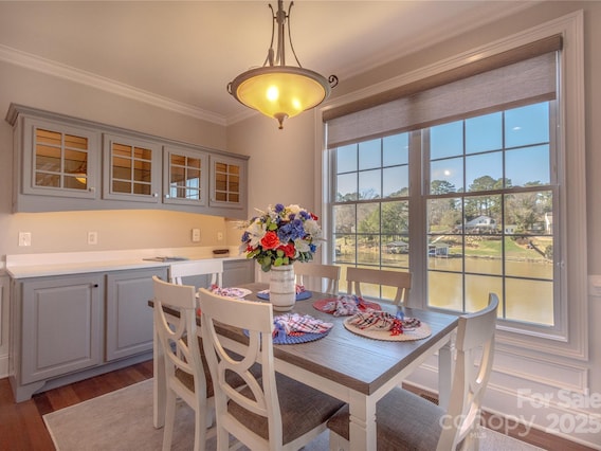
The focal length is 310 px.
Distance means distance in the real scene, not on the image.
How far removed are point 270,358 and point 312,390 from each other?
0.45 metres

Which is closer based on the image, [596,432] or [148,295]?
[596,432]

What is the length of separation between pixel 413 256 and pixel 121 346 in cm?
254

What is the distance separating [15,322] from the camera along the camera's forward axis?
2.14 metres

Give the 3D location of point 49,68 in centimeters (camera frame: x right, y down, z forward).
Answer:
(-221, -138, 262)

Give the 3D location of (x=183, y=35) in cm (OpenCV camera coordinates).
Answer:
(-89, -144, 231)

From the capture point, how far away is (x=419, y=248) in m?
2.51

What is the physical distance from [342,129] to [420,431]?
2.41m

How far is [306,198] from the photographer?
10.5ft

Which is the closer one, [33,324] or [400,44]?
[33,324]

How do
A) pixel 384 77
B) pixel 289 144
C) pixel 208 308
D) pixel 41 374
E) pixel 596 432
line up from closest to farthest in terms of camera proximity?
pixel 208 308 < pixel 596 432 < pixel 41 374 < pixel 384 77 < pixel 289 144

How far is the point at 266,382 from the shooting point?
1061mm

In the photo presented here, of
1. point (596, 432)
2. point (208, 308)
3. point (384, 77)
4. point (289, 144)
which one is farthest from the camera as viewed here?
point (289, 144)

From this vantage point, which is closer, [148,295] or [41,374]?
[41,374]

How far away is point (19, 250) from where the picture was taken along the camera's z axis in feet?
8.14

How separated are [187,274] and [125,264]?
95 centimetres

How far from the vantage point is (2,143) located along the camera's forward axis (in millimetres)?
2442

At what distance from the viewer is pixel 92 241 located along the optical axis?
290 centimetres

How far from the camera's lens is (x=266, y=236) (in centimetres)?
159

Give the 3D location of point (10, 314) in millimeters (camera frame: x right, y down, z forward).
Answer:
(-2376, 731, 2429)

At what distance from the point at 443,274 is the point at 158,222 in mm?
2899

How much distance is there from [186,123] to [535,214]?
11.6ft

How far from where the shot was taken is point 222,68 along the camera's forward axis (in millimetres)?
2795
